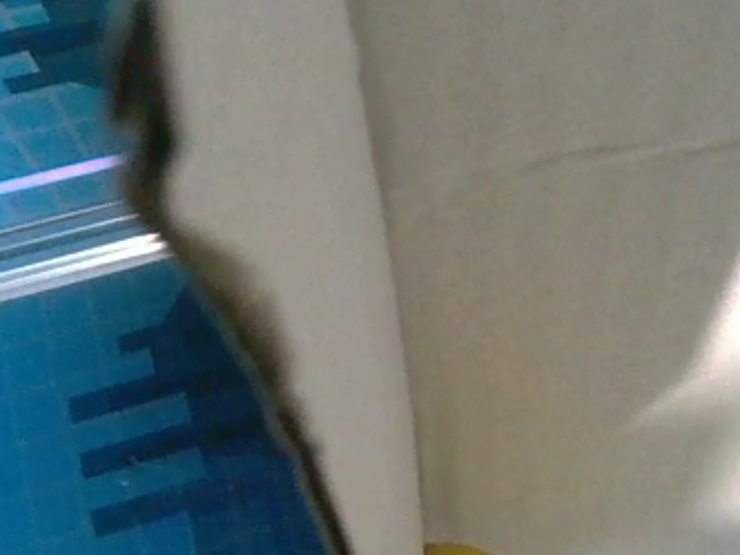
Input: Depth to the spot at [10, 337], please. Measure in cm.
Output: Its depth is about 68.0 centimeters.
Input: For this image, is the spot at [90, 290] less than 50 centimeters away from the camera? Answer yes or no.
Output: No.
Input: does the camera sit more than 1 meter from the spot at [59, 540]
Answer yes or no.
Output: No.
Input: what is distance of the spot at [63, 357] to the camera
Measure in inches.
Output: Its depth is about 26.6 inches.
